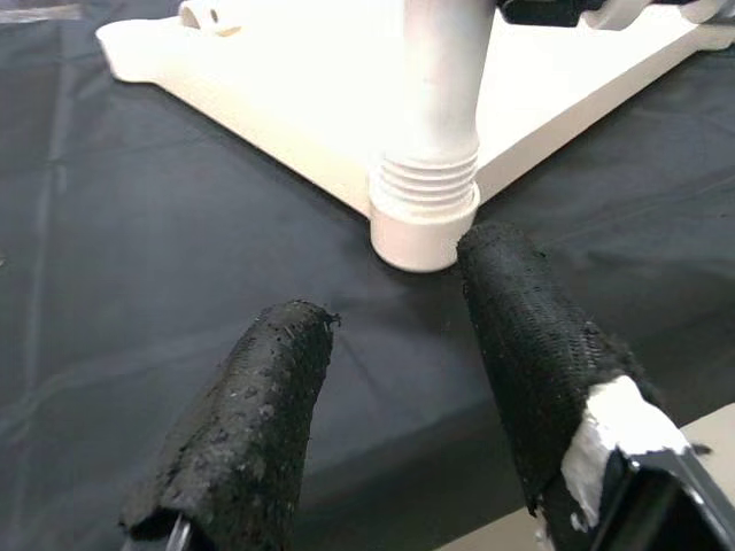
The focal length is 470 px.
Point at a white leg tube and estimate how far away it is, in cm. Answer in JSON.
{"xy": [425, 195], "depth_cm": 19.0}
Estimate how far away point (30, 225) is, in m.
0.251
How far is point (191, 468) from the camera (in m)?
0.056
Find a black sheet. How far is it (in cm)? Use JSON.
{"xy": [152, 232], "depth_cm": 24.7}
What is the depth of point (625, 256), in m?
0.228
